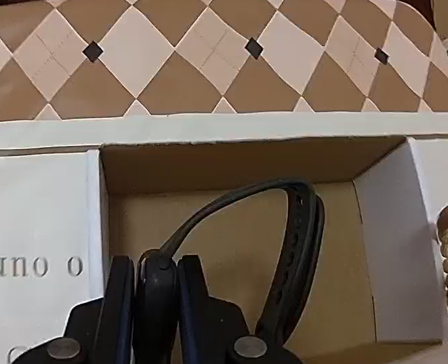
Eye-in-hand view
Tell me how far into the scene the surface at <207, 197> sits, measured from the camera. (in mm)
It's 264 millimeters away.
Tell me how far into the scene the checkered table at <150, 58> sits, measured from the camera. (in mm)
It's 288 millimeters away.
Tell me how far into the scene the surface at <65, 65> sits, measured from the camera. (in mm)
It's 273 millimeters away.
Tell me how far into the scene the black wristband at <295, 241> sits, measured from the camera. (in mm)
It's 131 millimeters away.
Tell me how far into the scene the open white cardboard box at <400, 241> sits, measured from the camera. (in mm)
It's 239 millimeters away.
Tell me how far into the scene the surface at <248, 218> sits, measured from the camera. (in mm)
It's 266 millimeters away.
